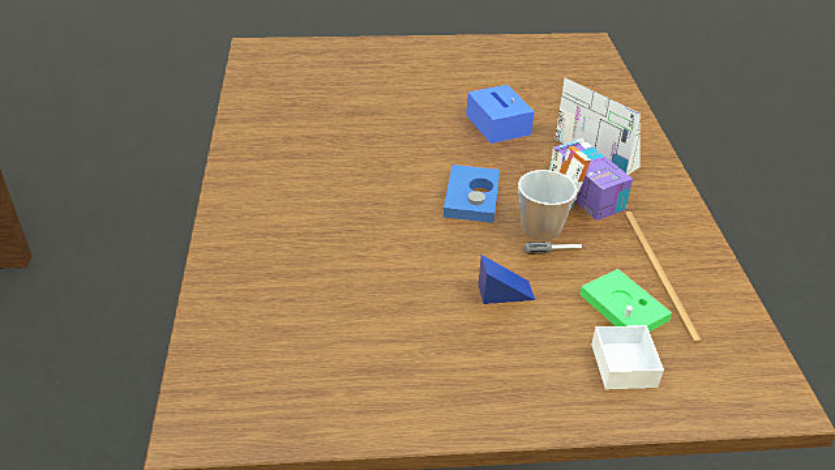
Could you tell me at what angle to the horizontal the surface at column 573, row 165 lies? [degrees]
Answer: 76
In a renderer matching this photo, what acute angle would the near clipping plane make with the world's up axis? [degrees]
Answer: 40
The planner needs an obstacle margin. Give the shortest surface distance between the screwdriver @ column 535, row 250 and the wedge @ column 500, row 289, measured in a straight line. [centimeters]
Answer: 5.5
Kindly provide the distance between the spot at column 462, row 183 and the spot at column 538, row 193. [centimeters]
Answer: 13.0
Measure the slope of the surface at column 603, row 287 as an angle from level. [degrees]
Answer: 0
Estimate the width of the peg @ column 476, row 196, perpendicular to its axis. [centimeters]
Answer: 2.7
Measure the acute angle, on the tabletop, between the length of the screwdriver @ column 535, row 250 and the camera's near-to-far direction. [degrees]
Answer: 84
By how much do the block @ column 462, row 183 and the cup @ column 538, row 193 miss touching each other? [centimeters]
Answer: 4.0
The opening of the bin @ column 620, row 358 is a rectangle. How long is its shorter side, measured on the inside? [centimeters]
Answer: 6.5
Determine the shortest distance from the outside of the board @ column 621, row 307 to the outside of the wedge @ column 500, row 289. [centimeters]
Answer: 6.7
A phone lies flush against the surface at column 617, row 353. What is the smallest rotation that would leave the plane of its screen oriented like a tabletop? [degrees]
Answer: 0
